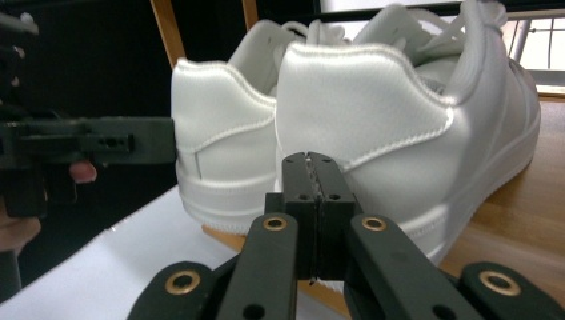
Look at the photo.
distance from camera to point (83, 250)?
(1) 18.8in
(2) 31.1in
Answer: 1
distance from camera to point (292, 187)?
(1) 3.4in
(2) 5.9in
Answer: 1
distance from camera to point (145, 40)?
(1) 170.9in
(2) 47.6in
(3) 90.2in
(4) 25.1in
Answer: 2
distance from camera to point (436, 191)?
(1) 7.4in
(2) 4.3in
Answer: 2
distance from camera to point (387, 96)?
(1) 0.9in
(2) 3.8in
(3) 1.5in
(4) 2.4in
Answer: 2
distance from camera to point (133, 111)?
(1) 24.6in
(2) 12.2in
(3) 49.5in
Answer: 3
